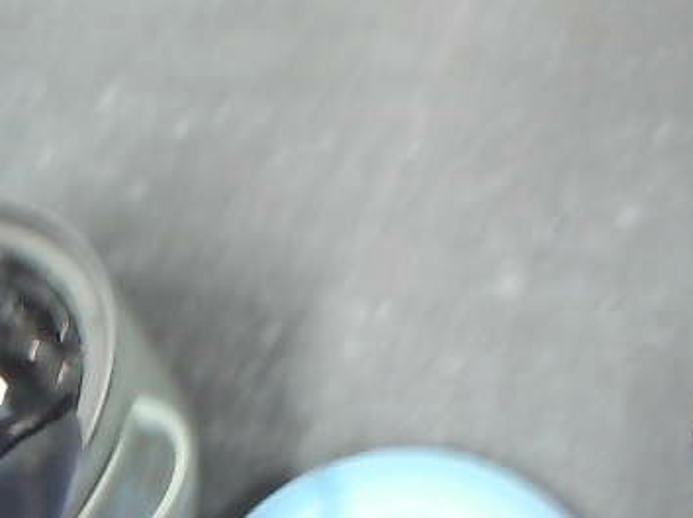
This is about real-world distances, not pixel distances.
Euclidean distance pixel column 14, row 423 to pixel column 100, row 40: 0.696 meters
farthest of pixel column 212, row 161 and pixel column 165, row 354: Pixel column 212, row 161
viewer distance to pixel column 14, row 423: 0.115 meters
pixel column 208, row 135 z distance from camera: 0.655 meters
